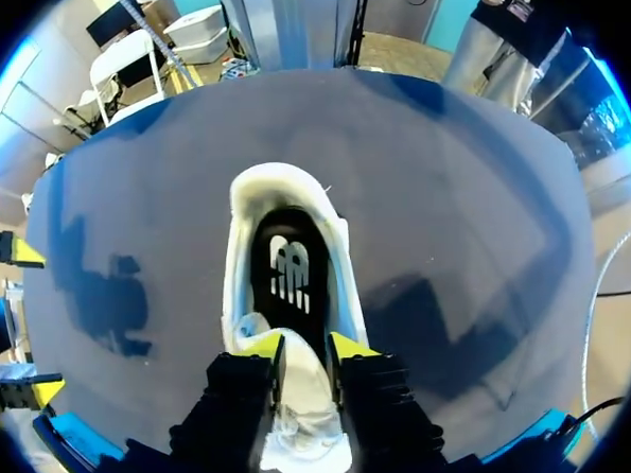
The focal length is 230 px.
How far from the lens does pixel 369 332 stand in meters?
0.197

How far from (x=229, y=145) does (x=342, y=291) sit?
8.45 inches

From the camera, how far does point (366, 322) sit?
19.9 cm

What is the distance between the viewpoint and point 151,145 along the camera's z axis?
0.240 m

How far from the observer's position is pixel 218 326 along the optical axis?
0.646 feet

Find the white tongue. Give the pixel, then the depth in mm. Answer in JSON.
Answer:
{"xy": [308, 396], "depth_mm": 99}

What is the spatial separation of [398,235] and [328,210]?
128mm

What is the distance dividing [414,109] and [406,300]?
24.4 cm

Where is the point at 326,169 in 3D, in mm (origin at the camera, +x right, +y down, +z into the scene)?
(11, -71, 228)

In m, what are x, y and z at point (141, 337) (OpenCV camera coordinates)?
(-0.212, 0.121, 0.191)

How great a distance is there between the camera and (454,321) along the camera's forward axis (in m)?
0.197

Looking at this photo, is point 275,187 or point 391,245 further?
point 391,245

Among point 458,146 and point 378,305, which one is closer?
point 378,305

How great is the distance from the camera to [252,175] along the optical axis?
95 mm

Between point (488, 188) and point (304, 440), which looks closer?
point (304, 440)

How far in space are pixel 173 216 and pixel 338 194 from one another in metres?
0.186

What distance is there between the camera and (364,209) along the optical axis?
220 mm

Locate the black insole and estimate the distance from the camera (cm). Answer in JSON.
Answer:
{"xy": [286, 276], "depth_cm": 16.8}

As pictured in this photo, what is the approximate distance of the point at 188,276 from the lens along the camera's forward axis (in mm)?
207
